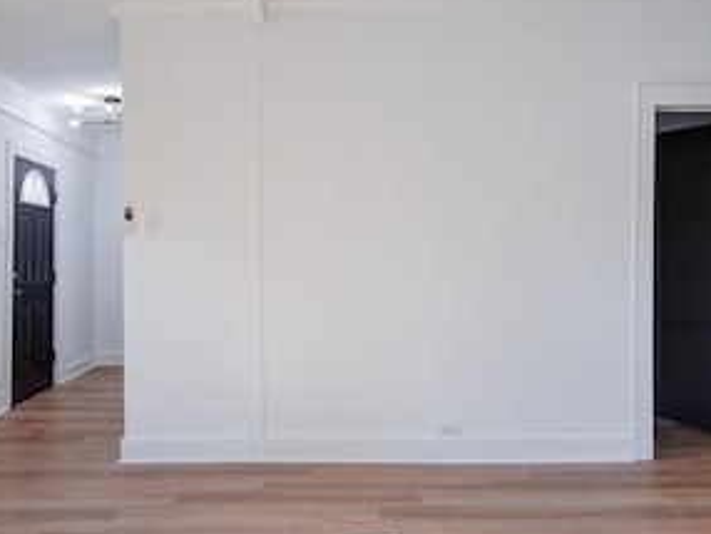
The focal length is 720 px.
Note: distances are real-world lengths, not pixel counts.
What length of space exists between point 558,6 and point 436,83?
860 mm

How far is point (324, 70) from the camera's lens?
4404mm

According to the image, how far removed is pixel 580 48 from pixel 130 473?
371cm

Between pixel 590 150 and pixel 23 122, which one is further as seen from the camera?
pixel 23 122

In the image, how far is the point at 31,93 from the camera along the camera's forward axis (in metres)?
6.24

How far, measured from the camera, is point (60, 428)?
5.20 metres

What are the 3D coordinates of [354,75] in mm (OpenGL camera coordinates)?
(-21, 1181, -4422)

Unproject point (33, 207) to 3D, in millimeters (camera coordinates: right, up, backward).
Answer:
(-2973, 553, -6402)

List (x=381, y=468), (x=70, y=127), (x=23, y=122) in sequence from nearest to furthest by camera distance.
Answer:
(x=381, y=468) → (x=23, y=122) → (x=70, y=127)

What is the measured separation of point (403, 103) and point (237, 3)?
1.16 m

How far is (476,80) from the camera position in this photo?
447 cm

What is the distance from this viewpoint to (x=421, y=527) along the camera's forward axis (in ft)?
11.1

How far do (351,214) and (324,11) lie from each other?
1261mm

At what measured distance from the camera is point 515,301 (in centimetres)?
448

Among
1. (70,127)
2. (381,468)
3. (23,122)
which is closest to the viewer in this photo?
(381,468)

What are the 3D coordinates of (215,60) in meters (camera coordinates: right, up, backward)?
(-0.87, 1.26, -4.33)

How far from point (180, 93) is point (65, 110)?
337 centimetres

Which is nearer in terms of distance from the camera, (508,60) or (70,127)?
(508,60)

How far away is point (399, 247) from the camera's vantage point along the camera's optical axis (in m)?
4.43

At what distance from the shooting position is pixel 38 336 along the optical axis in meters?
6.56

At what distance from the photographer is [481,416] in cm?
448

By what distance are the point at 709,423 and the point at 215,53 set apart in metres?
4.27

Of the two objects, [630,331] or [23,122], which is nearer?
[630,331]
